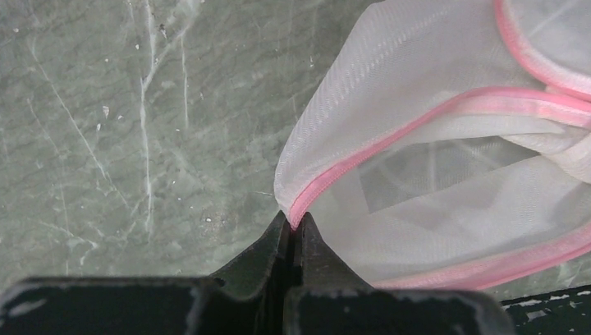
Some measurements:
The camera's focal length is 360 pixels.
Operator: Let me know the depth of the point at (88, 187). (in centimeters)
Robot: Somewhere near 26.4 cm.
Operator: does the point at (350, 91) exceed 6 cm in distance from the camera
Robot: yes
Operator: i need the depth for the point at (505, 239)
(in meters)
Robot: 0.214 m from the camera.
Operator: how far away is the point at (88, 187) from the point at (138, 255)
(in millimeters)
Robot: Roughly 63 mm in a straight line.
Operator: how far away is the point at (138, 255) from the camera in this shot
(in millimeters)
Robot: Close to 276 mm.
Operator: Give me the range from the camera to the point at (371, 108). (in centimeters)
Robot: Somewhere near 15.7 cm.
